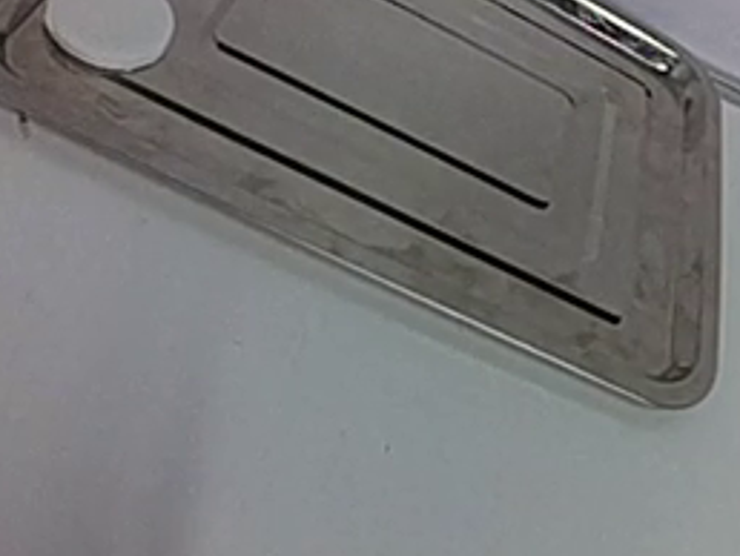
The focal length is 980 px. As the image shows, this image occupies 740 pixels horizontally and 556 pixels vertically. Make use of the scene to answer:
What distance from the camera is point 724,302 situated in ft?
1.491

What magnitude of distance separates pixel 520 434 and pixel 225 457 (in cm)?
11.6

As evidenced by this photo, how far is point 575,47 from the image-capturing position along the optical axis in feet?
1.706

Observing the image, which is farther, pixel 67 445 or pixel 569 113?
pixel 569 113

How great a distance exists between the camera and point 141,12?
40.3 centimetres

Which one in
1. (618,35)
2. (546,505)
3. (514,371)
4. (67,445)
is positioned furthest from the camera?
(618,35)

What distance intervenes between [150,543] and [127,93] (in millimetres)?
181

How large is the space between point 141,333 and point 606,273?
0.211m

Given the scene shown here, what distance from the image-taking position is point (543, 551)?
341mm

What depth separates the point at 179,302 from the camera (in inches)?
13.58

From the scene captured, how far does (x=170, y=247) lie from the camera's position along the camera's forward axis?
356 millimetres

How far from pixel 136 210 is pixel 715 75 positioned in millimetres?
409

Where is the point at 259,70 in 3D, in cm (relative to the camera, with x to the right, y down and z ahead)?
(-4.9, -9.0, 41.9)

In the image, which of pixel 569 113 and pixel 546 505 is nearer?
pixel 546 505

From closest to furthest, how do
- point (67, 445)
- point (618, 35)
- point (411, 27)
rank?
point (67, 445) < point (411, 27) < point (618, 35)

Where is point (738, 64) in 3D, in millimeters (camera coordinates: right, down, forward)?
(242, -143, 605)

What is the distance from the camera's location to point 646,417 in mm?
396

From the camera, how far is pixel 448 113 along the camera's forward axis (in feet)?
1.476

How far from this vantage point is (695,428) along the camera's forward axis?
40.2 centimetres

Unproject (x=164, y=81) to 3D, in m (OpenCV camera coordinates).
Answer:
(-0.086, -0.080, 0.395)

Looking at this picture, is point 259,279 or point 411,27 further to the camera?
point 411,27

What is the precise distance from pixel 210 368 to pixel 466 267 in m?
0.122

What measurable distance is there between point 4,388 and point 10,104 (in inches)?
4.41
